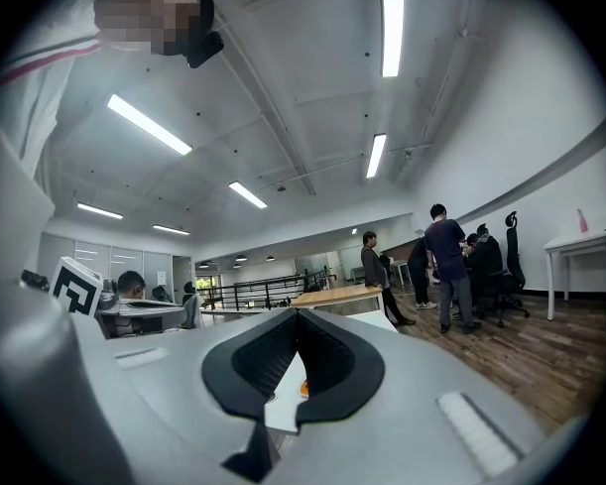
- real distance point (302, 221) to point (367, 124) (metres): 2.68
- real distance point (257, 181) to point (224, 236) (metres): 2.26
- real distance point (353, 269) to point (381, 280) (metres): 3.06
- point (257, 181) distance to camera (metres): 3.28
- point (332, 293)-to-point (302, 221) depth gap (metres): 1.95
- foreground pick, point (381, 280) vs point (353, 269): point (381, 280)
- point (367, 124) camera depth (metres): 1.96
